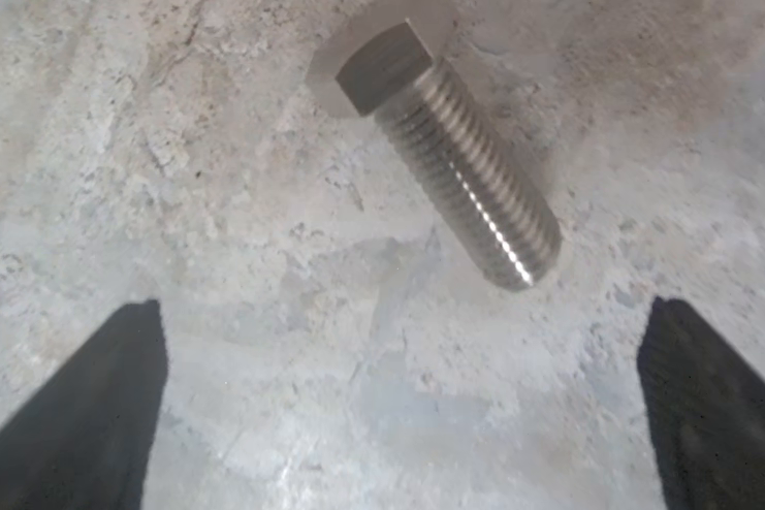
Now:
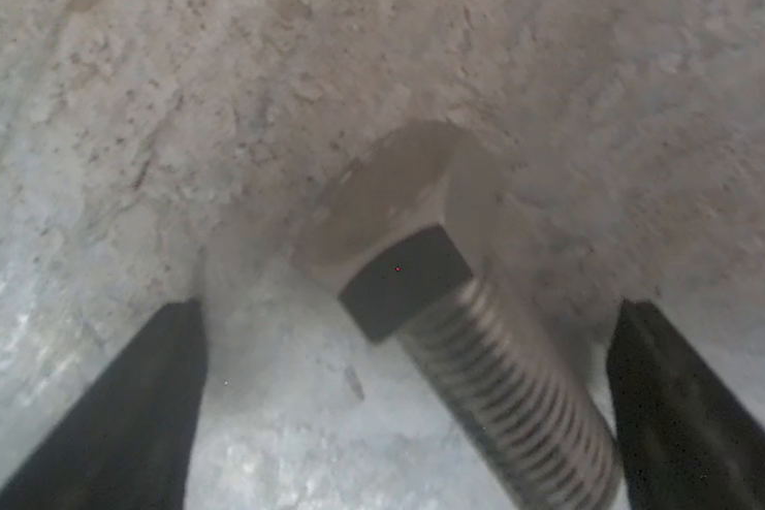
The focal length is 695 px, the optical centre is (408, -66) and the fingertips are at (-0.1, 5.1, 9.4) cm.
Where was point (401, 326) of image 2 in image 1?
[377, 108]
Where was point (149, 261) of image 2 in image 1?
[197, 102]
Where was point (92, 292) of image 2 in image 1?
[154, 127]
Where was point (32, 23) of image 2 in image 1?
out of view
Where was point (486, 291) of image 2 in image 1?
[443, 77]
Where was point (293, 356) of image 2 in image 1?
[308, 176]
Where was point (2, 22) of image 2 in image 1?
out of view
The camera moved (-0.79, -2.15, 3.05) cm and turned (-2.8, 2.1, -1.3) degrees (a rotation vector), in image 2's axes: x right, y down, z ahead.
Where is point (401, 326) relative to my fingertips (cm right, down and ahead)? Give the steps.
Match in image 1: (377, 108)
Lens distortion: small
With the camera's turn undone = (377, 108) rotated by (2.8, -2.1, 1.3) degrees = (348, 72)
Parallax in y = 72 - 326 = -254 px
Pixels from centre = 72 - (-66) = 138 px
Depth = (focal length × move down - pixels from centre × move ahead) / parallax = (695 × (-2.15) - 138 × 3.05) / (-254) = (-1494.25 - 420.9) / (-254) = -1915.15 / (-254) = 7.5 cm
Right of the camera ≈ -0.1 cm
Down from the camera ≈ 4.0 cm
Offset = (right, down, depth) - fingertips = (-0.1, 4.0, 7.5) - (-0.1, 5.1, 9.4) = (0.0, -1.1, -1.9) cm
Is that point where the fingertips would close? no
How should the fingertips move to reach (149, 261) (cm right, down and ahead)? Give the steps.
Match in image 1: (197, 102)
Lens distortion: small
With the camera's turn undone = (197, 102) rotated by (2.8, -2.1, 1.3) degrees = (168, 63)
Parallax in y = 63 - 261 = -198 px
Pixels from centre = 63 - (-66) = 129 px
Depth = (focal length × move down - pixels from centre × move ahead) / parallax = (695 × (-2.15) - 129 × 3.05) / (-198) = (-1494.25 - 393.45) / (-198) = -1887.7 / (-198) = 9.5 cm
Right of the camera ≈ -3.5 cm
Down from the camera ≈ 4.2 cm
Offset = (right, down, depth) - fingertips = (-3.5, 4.2, 9.5) - (-0.1, 5.1, 9.4) = (-3.4, -0.9, 0.1) cm
Is that point where the fingertips would close? maybe
